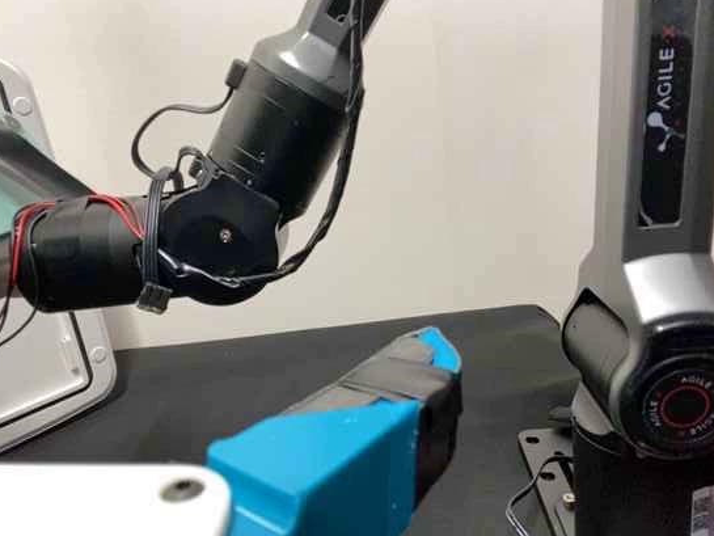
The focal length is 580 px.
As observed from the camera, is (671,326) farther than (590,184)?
No

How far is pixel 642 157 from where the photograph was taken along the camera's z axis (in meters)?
0.27

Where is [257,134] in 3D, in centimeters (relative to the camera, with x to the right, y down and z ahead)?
(-4.6, -6.1, 26.8)

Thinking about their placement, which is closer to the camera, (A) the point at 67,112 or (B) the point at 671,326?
(B) the point at 671,326

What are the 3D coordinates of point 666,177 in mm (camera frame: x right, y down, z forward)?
(142, -41, 276)

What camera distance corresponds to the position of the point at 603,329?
1.051 feet

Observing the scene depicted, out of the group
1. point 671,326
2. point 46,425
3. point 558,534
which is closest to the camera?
point 671,326

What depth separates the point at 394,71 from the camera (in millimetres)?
681

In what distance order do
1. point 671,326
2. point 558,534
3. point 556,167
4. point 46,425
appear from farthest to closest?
point 556,167 → point 46,425 → point 558,534 → point 671,326

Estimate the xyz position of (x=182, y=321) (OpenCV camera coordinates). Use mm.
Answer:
(-229, 71, 759)

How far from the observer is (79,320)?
0.61 meters

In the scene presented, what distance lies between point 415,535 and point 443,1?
1.794 ft

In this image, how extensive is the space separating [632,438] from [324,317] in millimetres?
509

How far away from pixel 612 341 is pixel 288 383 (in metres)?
0.39

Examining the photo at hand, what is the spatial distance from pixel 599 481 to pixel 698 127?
18.8cm

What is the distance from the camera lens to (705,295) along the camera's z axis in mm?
272

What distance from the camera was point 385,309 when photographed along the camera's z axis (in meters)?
0.76

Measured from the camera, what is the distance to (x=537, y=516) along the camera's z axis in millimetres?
405

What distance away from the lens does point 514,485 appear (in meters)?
0.44

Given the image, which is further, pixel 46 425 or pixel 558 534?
pixel 46 425

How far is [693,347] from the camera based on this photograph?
26.8cm

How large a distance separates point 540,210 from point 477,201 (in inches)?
3.13

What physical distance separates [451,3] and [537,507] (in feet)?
1.72
